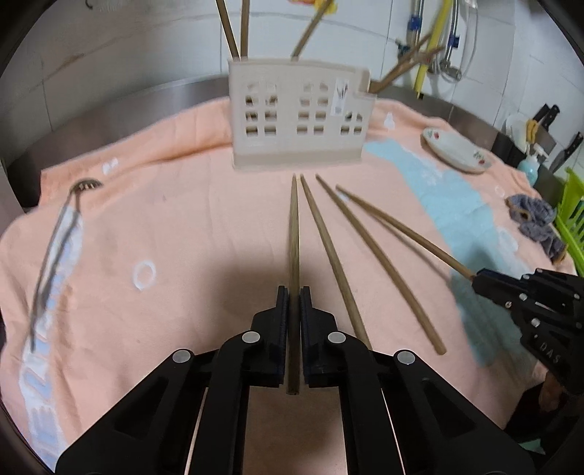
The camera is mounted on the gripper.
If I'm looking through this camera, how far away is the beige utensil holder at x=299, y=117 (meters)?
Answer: 0.243 meters.
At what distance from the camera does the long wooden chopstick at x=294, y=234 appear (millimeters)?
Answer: It's 195 millimeters away.
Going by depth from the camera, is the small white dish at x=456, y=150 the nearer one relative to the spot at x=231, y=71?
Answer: no
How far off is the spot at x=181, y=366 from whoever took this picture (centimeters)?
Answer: Maybe 6.0 centimeters.
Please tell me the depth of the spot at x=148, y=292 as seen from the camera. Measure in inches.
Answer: Maybe 5.9 inches.
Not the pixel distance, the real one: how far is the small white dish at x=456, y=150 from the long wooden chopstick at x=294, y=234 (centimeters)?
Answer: They're about 50.1 centimeters apart.
